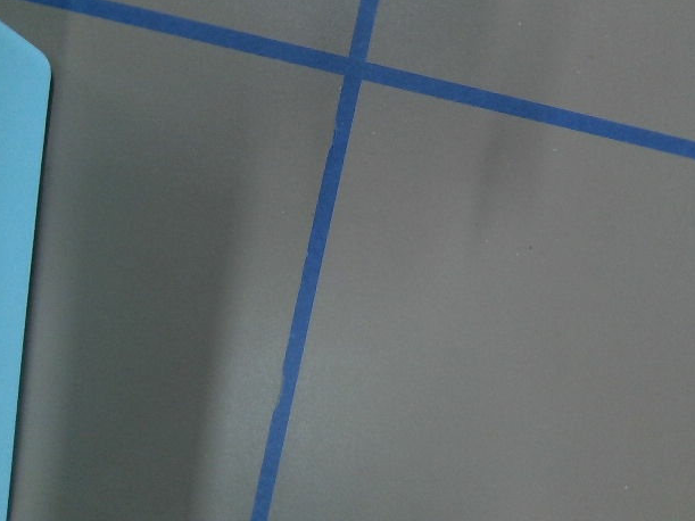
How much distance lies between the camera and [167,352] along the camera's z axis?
315 millimetres

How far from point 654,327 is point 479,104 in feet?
0.59

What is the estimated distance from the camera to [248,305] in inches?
12.39

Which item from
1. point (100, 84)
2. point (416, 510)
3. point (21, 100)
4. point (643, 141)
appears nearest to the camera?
point (21, 100)

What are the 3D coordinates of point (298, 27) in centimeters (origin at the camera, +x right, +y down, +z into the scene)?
(-2.8, -13.2, 29.7)

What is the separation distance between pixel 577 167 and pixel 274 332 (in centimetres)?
20.9

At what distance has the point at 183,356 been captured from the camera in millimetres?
316

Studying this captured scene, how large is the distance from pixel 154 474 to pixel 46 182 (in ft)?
0.61

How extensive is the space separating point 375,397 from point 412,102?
18.0cm

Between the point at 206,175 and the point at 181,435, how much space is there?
15.8 cm

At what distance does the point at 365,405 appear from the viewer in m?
0.33

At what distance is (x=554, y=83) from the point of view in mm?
310

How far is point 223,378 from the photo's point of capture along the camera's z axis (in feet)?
1.05

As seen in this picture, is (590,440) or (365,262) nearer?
(365,262)

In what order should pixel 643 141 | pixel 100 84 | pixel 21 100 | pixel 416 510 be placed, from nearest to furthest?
pixel 21 100, pixel 100 84, pixel 643 141, pixel 416 510

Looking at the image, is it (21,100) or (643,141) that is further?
(643,141)

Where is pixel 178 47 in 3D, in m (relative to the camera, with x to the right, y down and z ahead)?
(-0.095, -0.120, 0.294)

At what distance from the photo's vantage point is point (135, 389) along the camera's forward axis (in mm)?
317

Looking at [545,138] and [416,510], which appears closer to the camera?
[545,138]

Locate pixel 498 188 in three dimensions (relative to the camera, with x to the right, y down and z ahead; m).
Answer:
(0.091, -0.044, 0.315)

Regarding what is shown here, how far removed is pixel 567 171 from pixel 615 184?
3.2cm

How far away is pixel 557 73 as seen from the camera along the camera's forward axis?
309 millimetres

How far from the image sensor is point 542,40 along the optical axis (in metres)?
0.31
